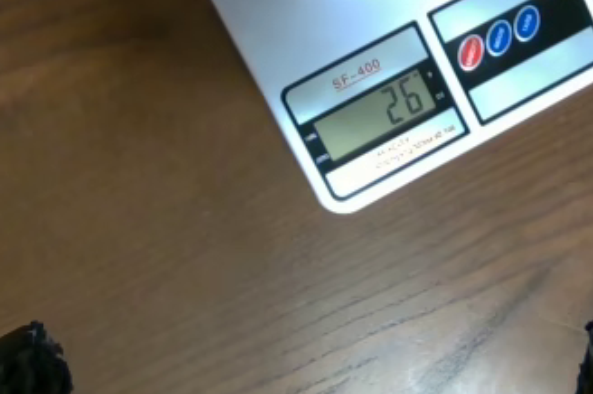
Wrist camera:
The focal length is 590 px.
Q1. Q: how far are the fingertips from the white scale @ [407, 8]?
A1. The gap between the jaw tips and the white scale @ [407, 8] is about 19.2 centimeters.

